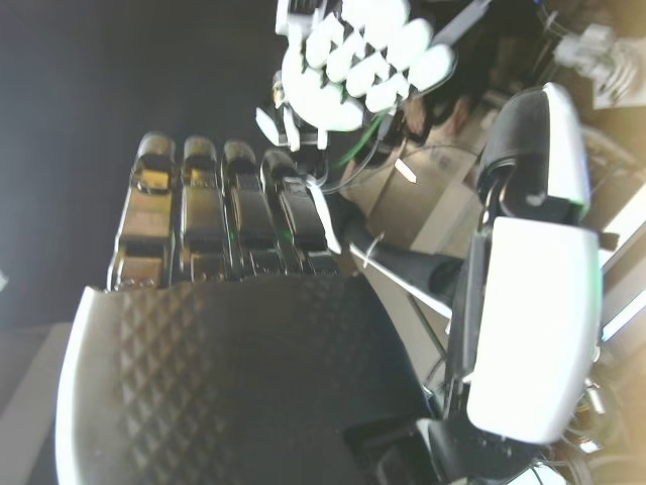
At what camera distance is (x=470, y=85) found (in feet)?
4.16

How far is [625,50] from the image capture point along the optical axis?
693mm
